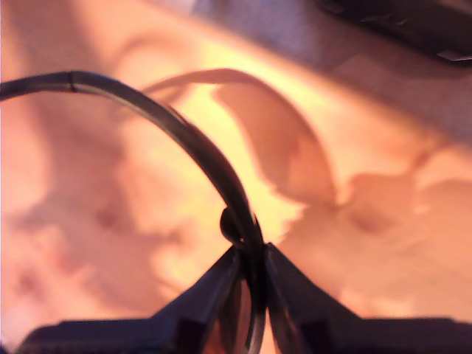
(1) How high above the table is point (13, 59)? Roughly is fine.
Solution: about 0 centimeters
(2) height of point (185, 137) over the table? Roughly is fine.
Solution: about 6 centimeters
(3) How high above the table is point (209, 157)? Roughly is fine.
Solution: about 6 centimeters
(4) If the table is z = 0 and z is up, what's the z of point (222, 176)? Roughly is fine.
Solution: about 6 centimeters
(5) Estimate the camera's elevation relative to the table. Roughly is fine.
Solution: about 14 centimeters
